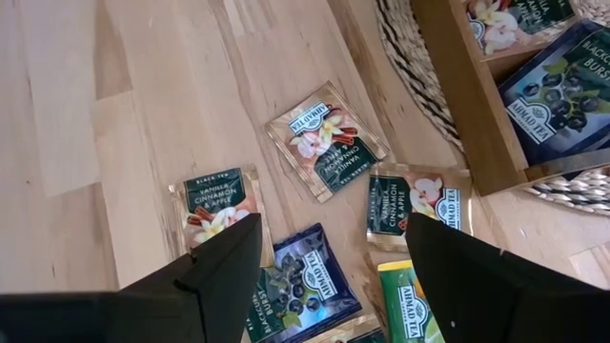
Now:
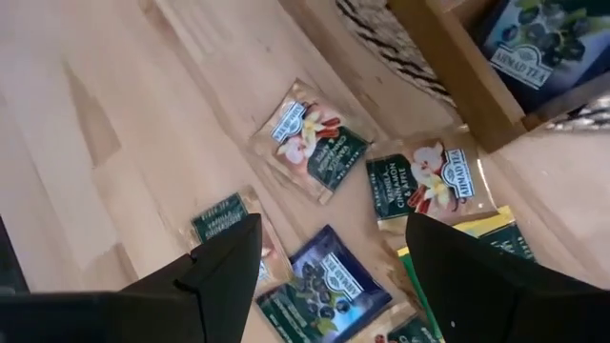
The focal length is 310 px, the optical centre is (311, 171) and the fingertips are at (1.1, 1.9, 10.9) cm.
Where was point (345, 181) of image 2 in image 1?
[347, 187]
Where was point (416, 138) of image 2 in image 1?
[421, 169]
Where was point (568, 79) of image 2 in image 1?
[565, 143]
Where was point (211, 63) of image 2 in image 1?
[249, 41]
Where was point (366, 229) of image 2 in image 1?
[354, 237]
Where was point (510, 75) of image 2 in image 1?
[520, 125]
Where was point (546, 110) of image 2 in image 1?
[549, 166]
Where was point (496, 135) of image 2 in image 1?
[495, 180]
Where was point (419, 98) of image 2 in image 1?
[432, 135]
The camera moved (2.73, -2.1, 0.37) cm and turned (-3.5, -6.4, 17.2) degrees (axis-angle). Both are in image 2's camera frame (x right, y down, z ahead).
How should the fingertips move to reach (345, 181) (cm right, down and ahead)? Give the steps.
Same point in image 1: (347, 187)
Lens distortion: small
Without the rotation = (347, 187) rotated by (3.5, 6.4, -17.2) degrees = (383, 152)
Shift in x = 383 − 345 = 38 px
Pixels from centre = 383 − 311 = 72 px
Depth = (focal length × move right − pixels from centre × move ahead) / shift = (310 × 2.73 − 72 × 0.37) / 38 = (846.3 − 26.64) / 38 = 819.66 / 38 = 21.6 cm
Right of the camera = (x − centre x) × depth / focal length = (345 − 311) × 21.6 / 310 = 2.4 cm
Down from the camera = (y − centre y) × depth / focal length = (181 − 171) × 21.6 / 310 = 0.7 cm
Offset = (right, down, depth) − fingertips = (2.4, 0.7, 21.6) − (1.1, 1.9, 10.9) = (1.3, -1.2, 10.7) cm
Between the fingers? no
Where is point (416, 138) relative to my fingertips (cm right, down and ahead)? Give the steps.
Same point in image 1: (421, 169)
Lens distortion: small
Without the rotation = (421, 169) rotated by (3.5, 6.4, -17.2) degrees = (453, 110)
Shift in x = 453 − 416 = 37 px
Pixels from centre = 453 − 311 = 142 px
Depth = (focal length × move right − pixels from centre × move ahead) / shift = (310 × 2.73 − 142 × 0.37) / 37 = (846.3 − 52.54) / 37 = 793.76 / 37 = 21.5 cm
Right of the camera = (x − centre x) × depth / focal length = (416 − 311) × 21.5 / 310 = 7.3 cm
Down from the camera = (y − centre y) × depth / focal length = (138 − 171) × 21.5 / 310 = -2.3 cm
Offset = (right, down, depth) − fingertips = (7.3, -2.3, 21.5) − (1.1, 1.9, 10.9) = (6.2, -4.2, 10.6) cm
Between the fingers? no
